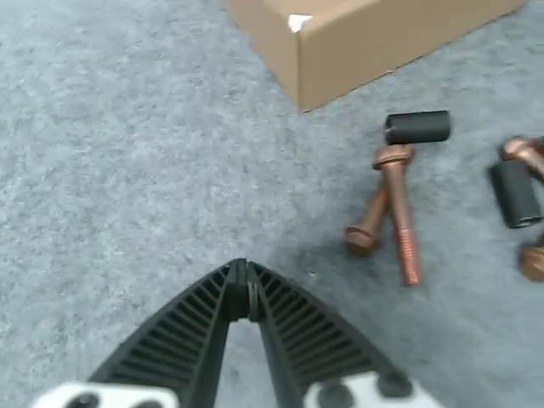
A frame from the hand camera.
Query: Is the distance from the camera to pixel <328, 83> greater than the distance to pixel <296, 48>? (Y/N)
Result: Y
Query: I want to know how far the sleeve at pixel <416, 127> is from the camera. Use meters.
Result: approximately 0.222 meters
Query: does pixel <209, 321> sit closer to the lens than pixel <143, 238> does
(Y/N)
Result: Y
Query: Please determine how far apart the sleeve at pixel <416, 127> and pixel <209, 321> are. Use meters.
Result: approximately 0.175 meters
